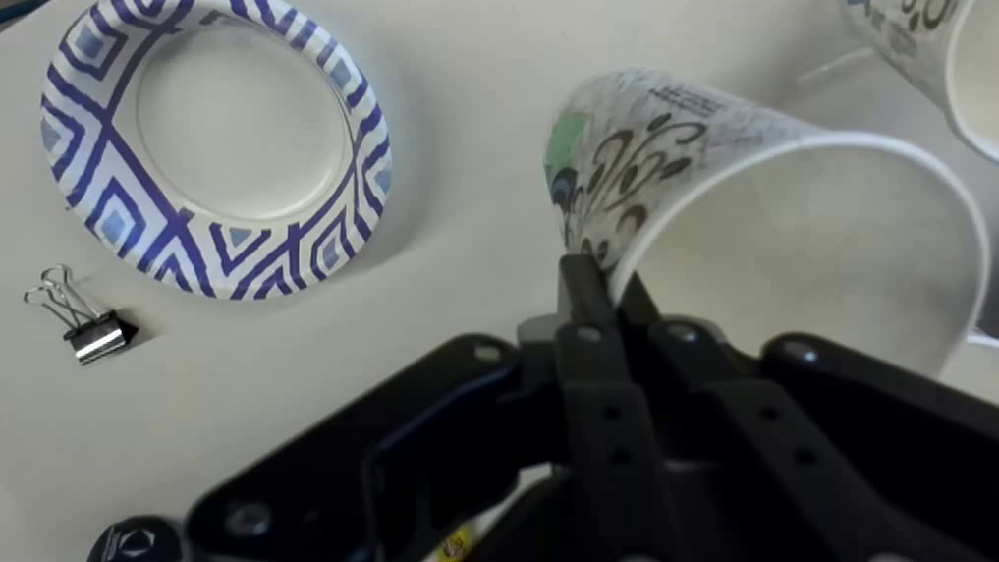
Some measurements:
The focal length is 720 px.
Q1. From the camera's point of view, does the zigzag-patterned paper bowl at 231,258 need to move closer or farther to get to the paper cup at 790,226?
A1. closer

Q2. which direction does the zigzag-patterned paper bowl at 231,258 need to be dragged to reach the paper cup at 790,226, right or left?
A2. right

Q3. Does the zigzag-patterned paper bowl at 231,258 measure more than 40 cm in width? (Y/N)
A3. N

